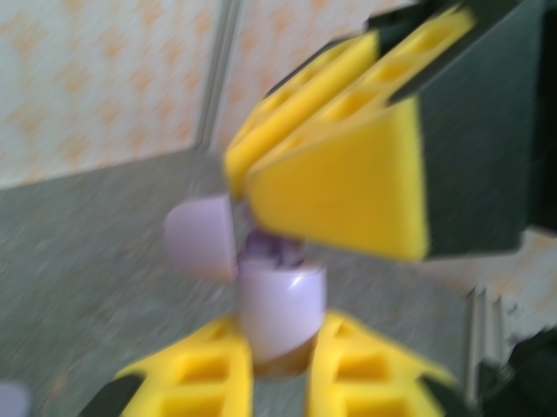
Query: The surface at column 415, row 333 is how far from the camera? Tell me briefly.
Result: The surface at column 415, row 333 sits about 0.520 metres away.
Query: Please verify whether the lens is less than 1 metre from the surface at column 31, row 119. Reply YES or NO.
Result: YES
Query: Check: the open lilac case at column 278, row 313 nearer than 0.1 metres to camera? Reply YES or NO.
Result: YES
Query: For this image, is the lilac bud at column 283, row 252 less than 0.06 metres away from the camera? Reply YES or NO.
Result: NO
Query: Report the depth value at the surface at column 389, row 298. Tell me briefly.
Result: The camera is 0.577 metres from the surface at column 389, row 298.
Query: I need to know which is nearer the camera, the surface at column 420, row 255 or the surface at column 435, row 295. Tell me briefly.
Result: The surface at column 420, row 255.
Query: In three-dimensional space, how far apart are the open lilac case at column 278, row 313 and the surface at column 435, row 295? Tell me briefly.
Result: Approximately 0.639 metres.
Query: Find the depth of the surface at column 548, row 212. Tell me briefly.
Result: 0.093 metres or so.
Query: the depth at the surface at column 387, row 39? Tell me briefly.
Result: Roughly 0.103 metres from the viewpoint.
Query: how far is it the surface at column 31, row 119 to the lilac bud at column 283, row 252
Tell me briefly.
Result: Looks like 0.623 metres.
